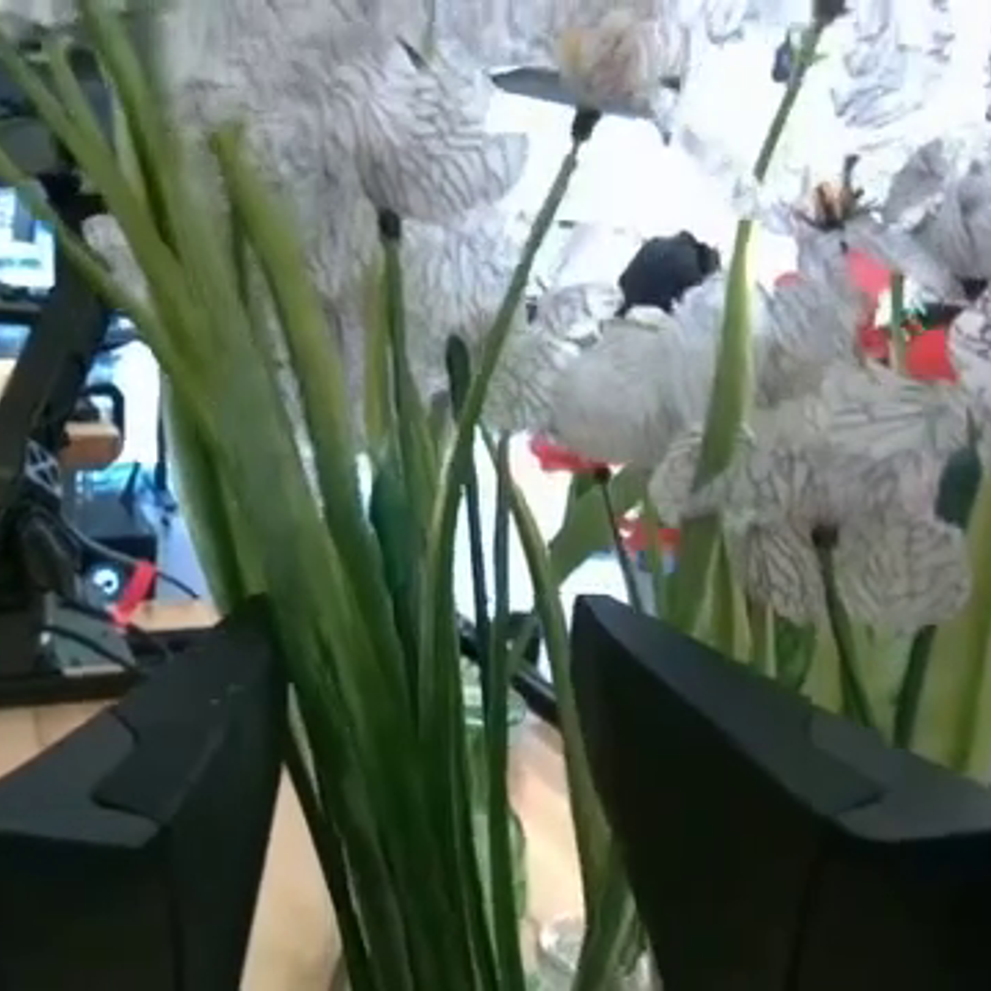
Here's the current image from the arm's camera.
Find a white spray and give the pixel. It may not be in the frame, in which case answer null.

400,414

